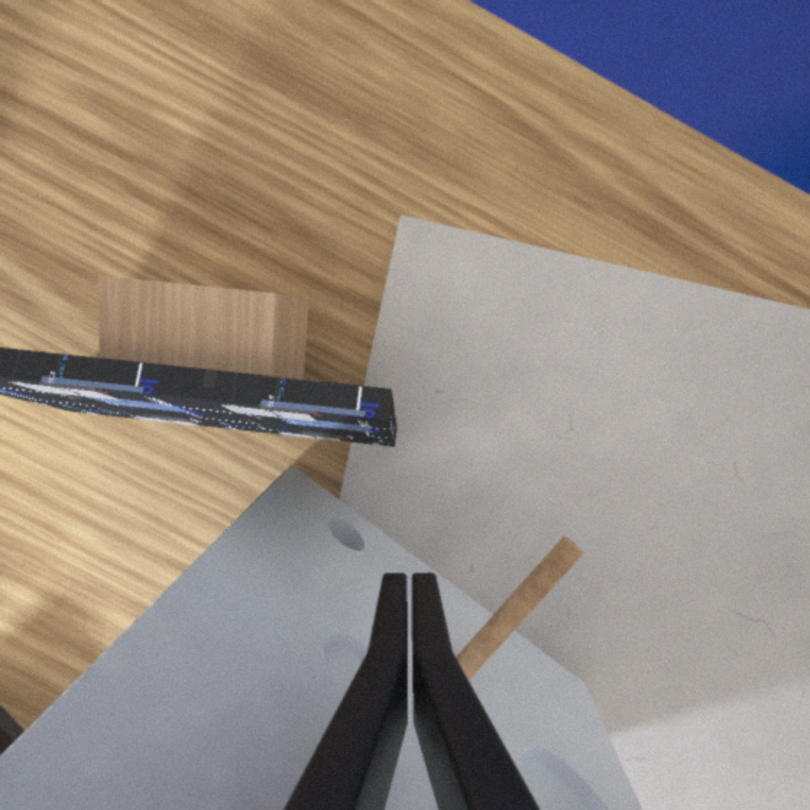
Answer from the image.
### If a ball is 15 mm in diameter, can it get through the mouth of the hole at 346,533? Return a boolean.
true

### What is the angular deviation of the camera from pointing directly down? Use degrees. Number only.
9

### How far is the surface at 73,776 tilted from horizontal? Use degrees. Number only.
90

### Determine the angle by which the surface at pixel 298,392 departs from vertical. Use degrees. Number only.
71

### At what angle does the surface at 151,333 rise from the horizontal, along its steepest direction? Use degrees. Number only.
0

